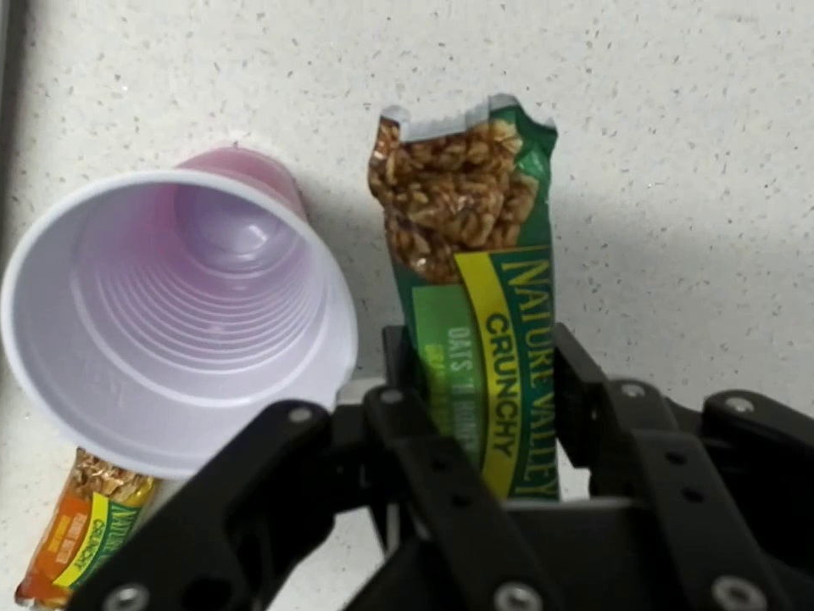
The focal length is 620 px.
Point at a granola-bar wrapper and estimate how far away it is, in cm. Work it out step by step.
Position in the image: (461, 166)
Opposite edges: (400, 297), (552, 296)
Span in the image = √((552 − 400)² + (297 − 296)²) = 152 px
Real span ≈ 3.5 cm
Depth = focal length × real span ÷ span in the image = 620 × 3.5 ÷ 152 = 14.3 cm
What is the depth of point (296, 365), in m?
0.205
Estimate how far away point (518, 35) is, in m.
0.250
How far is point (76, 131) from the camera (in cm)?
25.3
